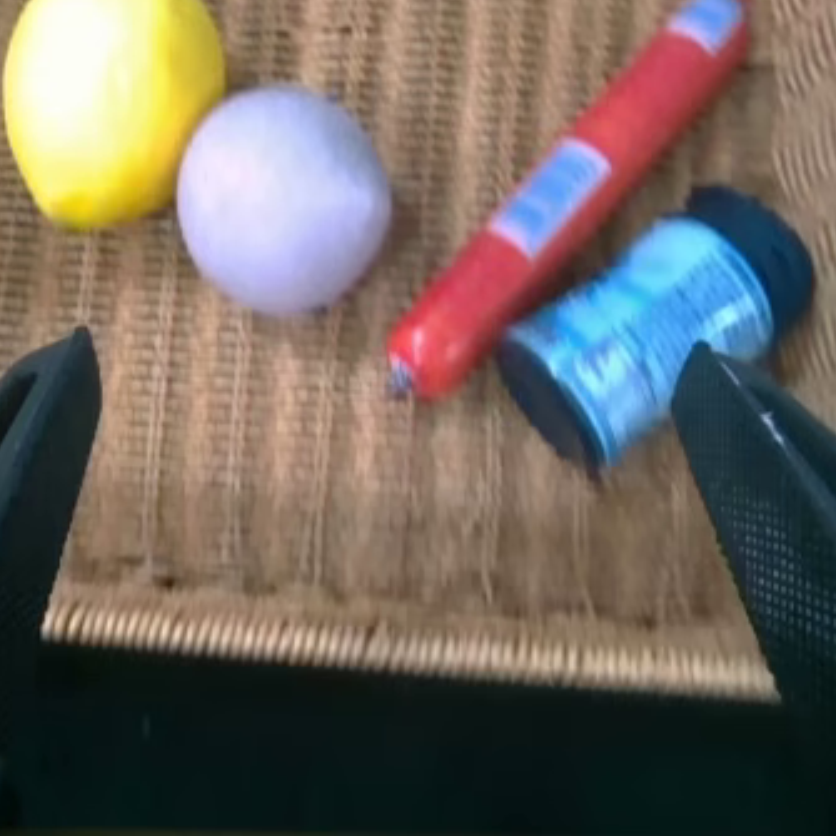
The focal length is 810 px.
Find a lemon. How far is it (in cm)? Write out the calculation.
Location: (113, 61)
Opposite edges: (10, 44), (191, 132)
Span in pixels = sqrt((191 - 10)^2 + (132 - 44)^2) = 201 px
Physical span ≈ 5.7 cm
Depth = focal length * physical span / span in pixels = 810 * 5.7 / 201 = 23.0 cm
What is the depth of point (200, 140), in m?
0.240
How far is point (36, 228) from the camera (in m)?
0.289
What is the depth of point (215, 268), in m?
0.242
